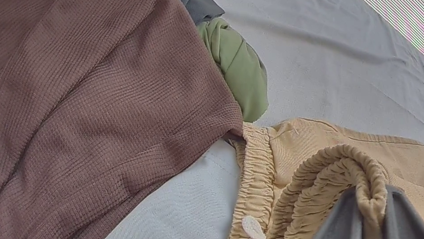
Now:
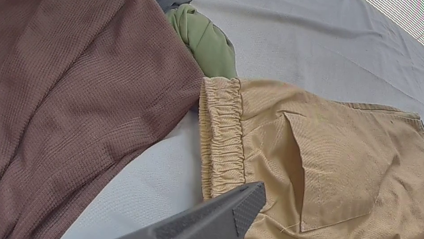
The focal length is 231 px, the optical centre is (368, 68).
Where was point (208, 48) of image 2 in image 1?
[240, 69]
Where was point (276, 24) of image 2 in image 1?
[306, 44]
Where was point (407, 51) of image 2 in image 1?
out of view
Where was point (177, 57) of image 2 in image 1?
[207, 78]
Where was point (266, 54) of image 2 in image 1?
[295, 76]
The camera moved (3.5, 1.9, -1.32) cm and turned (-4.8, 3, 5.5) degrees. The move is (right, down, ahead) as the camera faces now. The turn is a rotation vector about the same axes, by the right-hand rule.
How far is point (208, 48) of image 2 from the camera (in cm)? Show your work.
Same point in image 1: (240, 69)
Lens distortion: too large to triangulate
Depth ≈ 22.2 cm
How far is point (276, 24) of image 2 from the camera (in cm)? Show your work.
Same point in image 1: (306, 44)
Lens distortion: too large to triangulate
Depth ≈ 43.1 cm
